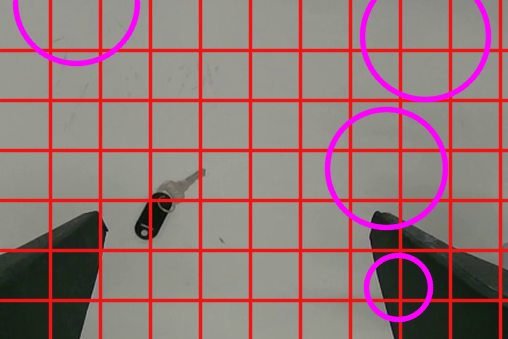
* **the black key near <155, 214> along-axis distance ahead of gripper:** 15.0 cm
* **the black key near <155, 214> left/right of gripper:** Left
